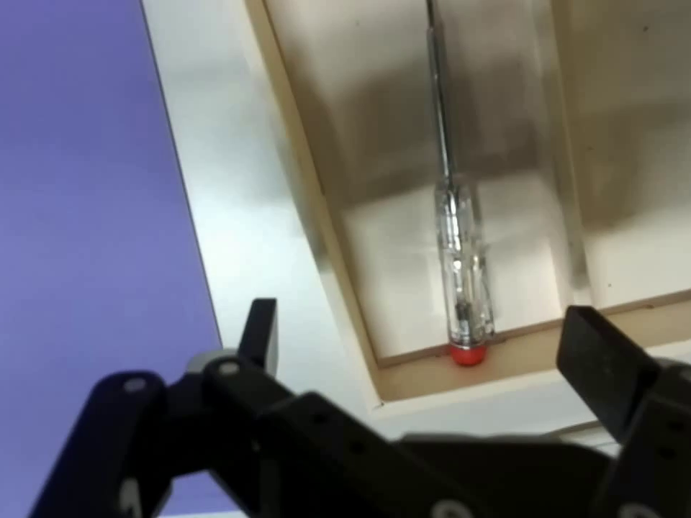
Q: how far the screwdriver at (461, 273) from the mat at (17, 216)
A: 18.3 centimeters
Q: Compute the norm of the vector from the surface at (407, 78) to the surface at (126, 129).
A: 10.8 centimeters
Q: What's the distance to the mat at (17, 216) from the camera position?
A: 21.2 centimeters
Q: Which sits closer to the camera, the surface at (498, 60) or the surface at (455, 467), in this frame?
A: The surface at (455, 467)
